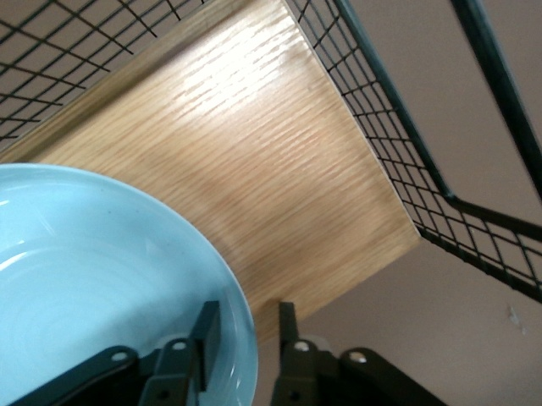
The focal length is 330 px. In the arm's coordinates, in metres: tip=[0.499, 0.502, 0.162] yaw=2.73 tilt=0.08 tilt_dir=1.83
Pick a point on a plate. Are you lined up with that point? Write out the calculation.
Plate: pixel (104, 268)
Spot straight below the gripper: (251, 323)
Gap right in the picture ≈ -0.067 m
Gap up in the picture ≈ 0.032 m
Picture right, in the arm's axes = (cos(yaw), sin(yaw)) = (cos(2.73), sin(2.73)) = (-0.916, 0.400)
Picture up, in the arm's axes = (-sin(yaw), cos(yaw)) = (-0.400, -0.916)
Move = gap right × picture right + gap up × picture up = -0.067 × (-0.916, 0.400) + 0.032 × (-0.400, -0.916) = (0.049, -0.056) m
Target = tip + move = (0.499, 0.502) + (0.049, -0.056) = (0.548, 0.446) m
Length of the move = √(0.049² + (-0.056)²) = 0.074 m
Lined up (within 0.02 m)? 0.074 ≥ 0.02, so no
